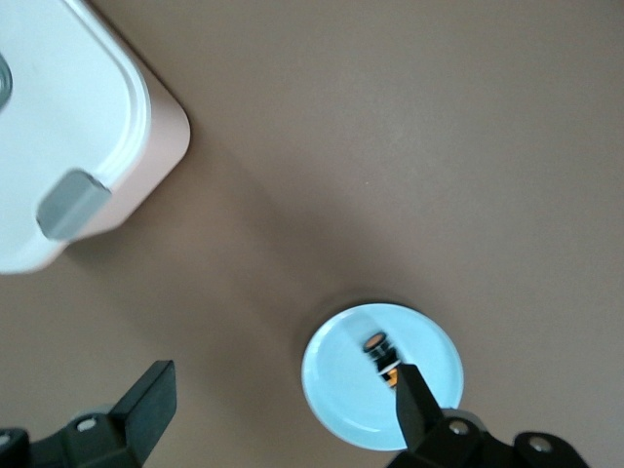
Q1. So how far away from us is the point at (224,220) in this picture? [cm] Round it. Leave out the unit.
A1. 46

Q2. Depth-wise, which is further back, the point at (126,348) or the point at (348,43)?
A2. point at (126,348)

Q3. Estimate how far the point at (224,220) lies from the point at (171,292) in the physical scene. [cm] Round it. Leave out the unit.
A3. 12

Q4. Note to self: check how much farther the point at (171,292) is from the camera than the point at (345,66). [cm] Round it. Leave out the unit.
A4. 7

